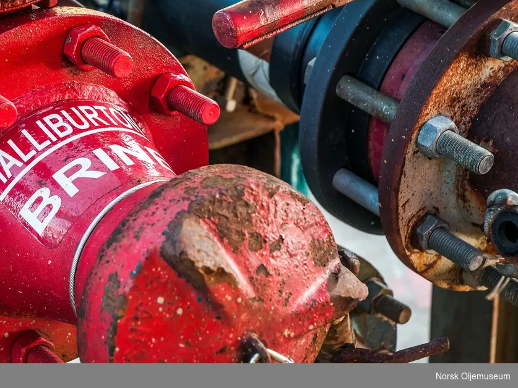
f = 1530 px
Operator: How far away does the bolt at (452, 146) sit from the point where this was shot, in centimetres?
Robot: 98.7 centimetres
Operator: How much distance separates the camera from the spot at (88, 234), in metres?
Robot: 0.895 metres
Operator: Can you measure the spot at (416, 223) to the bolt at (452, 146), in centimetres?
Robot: 7.5 centimetres
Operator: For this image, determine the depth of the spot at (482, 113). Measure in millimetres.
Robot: 1027 millimetres
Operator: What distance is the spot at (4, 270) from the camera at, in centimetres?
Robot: 95.8 centimetres
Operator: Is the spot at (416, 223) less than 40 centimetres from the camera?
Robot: no
